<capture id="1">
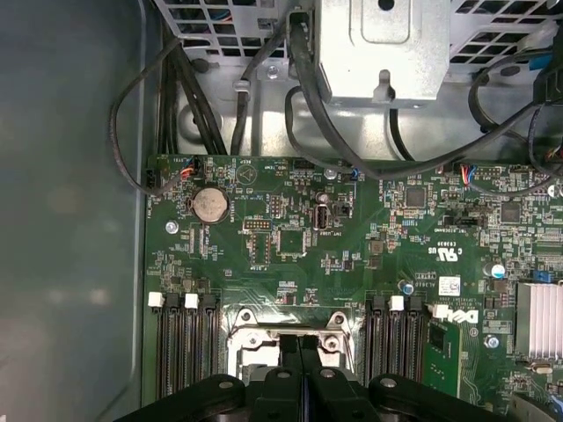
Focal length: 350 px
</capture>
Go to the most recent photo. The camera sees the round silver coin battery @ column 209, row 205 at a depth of 20 cm.
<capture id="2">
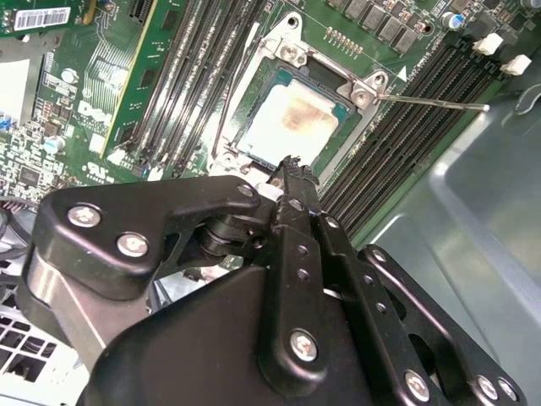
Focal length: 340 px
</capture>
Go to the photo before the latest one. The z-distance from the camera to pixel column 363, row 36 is 13 cm.
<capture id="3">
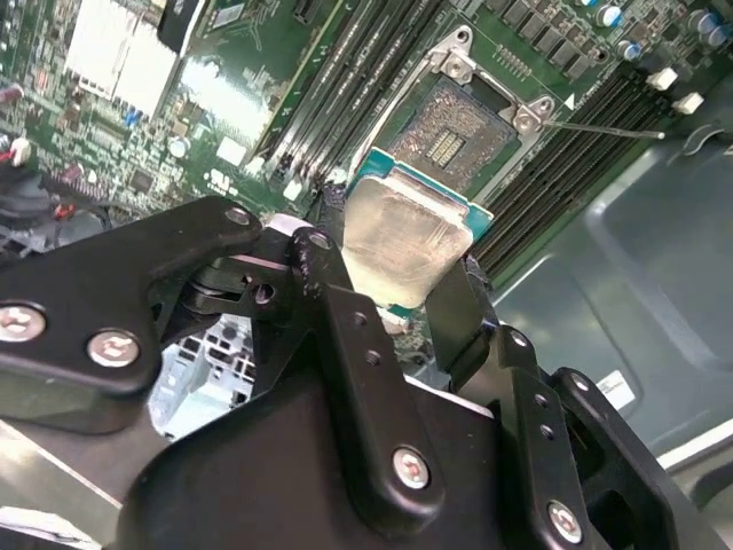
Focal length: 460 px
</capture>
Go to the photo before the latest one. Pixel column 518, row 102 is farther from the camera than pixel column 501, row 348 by 4 cm.
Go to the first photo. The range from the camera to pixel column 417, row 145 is 22 cm.
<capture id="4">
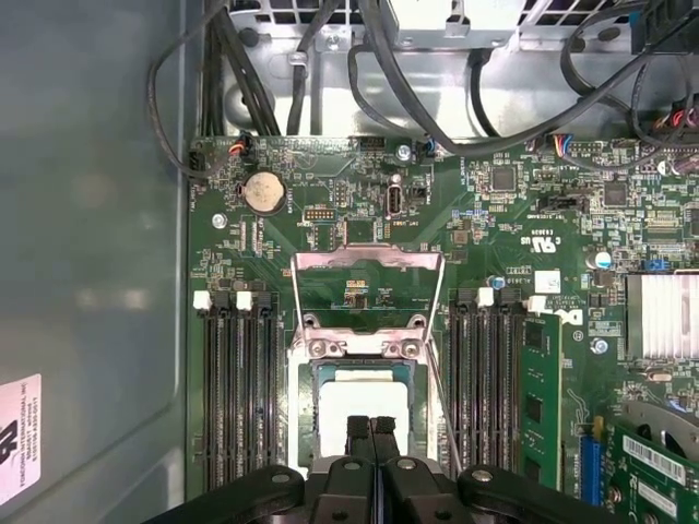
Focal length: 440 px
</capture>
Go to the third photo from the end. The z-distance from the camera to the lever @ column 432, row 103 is 19 cm.
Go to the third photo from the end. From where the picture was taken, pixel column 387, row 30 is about 16 cm away.
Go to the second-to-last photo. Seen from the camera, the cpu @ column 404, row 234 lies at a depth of 14 cm.
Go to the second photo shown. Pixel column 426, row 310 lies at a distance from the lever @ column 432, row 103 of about 13 cm.
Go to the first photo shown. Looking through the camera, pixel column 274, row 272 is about 21 cm away.
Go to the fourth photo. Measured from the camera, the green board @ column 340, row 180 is 22 cm away.
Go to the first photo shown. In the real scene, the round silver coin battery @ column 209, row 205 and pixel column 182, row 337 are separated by 8 cm, point to point.
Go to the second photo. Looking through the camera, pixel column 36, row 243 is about 7 cm away.
